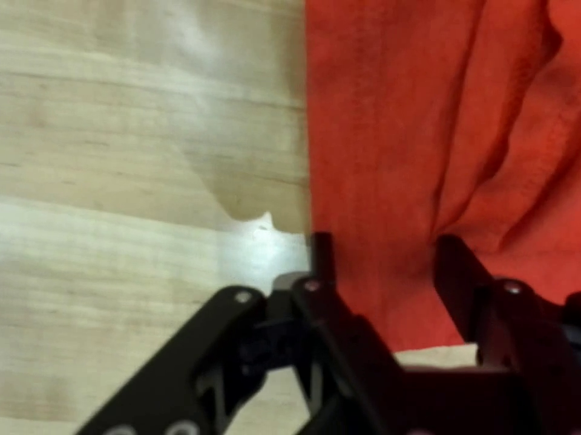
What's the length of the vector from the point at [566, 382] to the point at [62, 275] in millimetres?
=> 166 mm.
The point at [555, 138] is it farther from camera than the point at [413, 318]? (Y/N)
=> N.
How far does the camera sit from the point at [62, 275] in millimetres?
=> 173 mm.
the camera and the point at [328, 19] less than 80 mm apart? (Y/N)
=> N.
